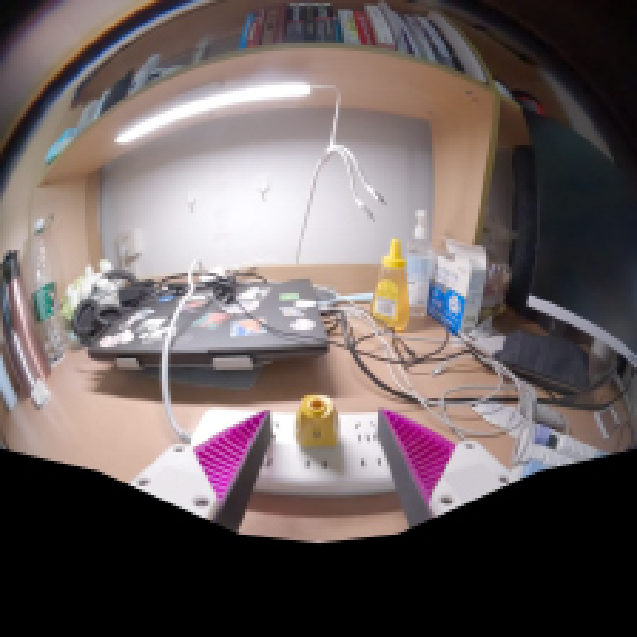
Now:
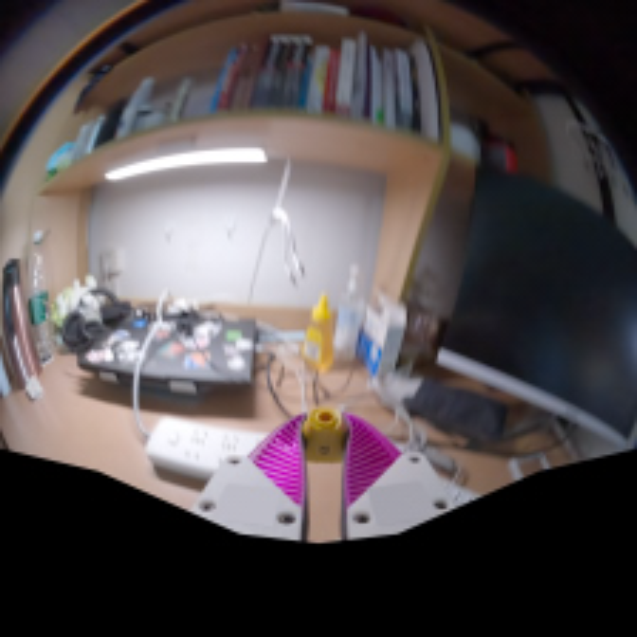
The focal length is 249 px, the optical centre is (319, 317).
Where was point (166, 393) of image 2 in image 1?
[208, 374]
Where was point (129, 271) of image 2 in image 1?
[149, 251]
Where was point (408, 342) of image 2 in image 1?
[487, 292]
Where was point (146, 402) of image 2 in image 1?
[180, 391]
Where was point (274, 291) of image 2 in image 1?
[320, 254]
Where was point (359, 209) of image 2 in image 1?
[403, 160]
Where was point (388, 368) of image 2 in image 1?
[470, 322]
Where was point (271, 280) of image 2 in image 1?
[316, 241]
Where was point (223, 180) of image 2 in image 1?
[250, 140]
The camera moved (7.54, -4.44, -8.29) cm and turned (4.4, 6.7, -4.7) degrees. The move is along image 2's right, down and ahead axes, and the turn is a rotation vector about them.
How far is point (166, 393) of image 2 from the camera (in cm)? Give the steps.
Same point in image 1: (208, 374)
Lens distortion: too large to triangulate
Estimated depth ≈ 35.5 cm
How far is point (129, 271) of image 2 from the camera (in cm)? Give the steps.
Same point in image 1: (149, 251)
Lens distortion: too large to triangulate
Estimated depth ≈ 65.5 cm
